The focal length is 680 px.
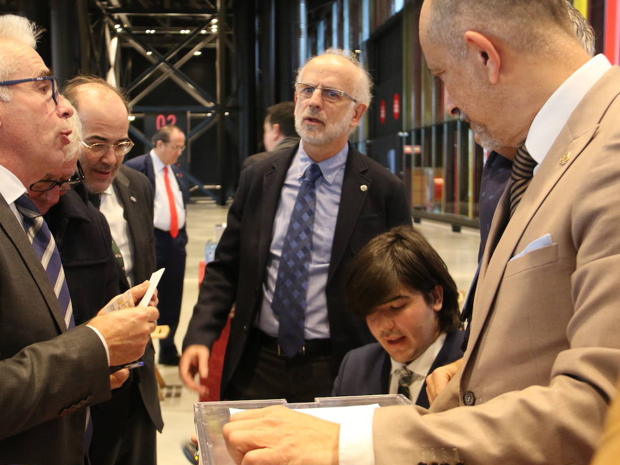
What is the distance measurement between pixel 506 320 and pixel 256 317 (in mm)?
1670

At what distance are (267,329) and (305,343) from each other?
0.16 meters

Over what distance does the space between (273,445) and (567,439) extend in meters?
0.41

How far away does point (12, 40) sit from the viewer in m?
1.75

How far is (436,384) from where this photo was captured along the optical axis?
172 cm

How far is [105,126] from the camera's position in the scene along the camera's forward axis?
260 cm

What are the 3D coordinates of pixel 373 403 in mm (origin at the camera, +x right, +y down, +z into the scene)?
(125, 335, 1336)

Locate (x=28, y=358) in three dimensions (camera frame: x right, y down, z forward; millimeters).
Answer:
(-612, 274, 1447)

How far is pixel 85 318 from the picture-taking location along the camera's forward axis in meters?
2.18

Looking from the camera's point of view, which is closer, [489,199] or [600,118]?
[600,118]

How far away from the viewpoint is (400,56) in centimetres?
1514

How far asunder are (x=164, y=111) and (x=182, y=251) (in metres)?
15.3

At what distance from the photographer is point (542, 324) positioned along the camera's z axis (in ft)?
3.56

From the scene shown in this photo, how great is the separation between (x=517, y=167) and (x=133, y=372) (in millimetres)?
1720

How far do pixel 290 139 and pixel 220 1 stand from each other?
25.5 feet

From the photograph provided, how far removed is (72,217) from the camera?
7.12 feet

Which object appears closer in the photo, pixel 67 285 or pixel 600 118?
pixel 600 118

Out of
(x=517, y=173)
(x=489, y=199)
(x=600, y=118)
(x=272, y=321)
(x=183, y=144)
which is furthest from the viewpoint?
(x=183, y=144)

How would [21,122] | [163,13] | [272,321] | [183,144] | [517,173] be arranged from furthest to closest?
1. [163,13]
2. [183,144]
3. [272,321]
4. [21,122]
5. [517,173]

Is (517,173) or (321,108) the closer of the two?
(517,173)

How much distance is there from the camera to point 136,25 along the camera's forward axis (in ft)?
66.2

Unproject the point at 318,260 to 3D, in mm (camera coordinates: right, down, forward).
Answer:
(34, 110, 2665)

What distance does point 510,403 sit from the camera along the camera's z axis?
3.20 feet
